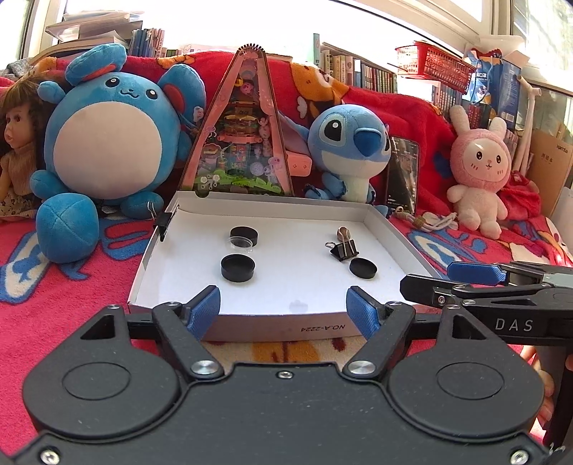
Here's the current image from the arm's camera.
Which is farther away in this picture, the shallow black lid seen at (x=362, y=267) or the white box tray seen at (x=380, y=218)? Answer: white box tray
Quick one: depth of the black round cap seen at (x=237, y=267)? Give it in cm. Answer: 26.2
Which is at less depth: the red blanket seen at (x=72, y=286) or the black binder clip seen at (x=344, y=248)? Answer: red blanket
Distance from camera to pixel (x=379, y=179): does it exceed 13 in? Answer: yes
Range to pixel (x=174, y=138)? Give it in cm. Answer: 33.2
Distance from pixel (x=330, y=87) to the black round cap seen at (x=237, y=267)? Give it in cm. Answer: 37.2
